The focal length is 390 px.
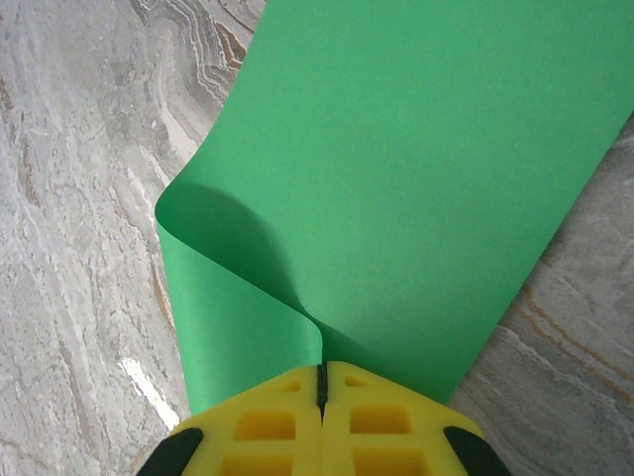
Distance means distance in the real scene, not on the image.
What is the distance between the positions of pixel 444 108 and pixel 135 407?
132 mm

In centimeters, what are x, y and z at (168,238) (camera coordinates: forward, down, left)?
(11.4, 0.0, 4.4)

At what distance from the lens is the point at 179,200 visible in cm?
12.0

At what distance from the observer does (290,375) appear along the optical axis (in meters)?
0.08

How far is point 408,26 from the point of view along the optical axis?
0.09m

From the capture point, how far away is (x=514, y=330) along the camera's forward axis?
7.9 cm

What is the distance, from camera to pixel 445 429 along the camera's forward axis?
0.06m

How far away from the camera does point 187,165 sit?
4.80 inches

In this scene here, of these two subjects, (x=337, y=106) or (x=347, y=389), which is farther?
(x=337, y=106)

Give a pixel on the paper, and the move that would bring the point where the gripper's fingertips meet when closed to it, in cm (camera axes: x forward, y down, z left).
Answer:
(426, 169), offset (-0.6, -5.1, -2.3)

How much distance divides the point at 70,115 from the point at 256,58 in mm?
94

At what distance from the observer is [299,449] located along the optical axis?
57 millimetres

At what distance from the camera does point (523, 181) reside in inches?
3.10

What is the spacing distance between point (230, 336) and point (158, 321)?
35 mm

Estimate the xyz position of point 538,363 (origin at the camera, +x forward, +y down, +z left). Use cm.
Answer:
(7.7, 2.5, -4.4)

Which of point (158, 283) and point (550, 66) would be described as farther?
point (158, 283)

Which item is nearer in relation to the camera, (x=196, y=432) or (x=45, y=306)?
(x=196, y=432)
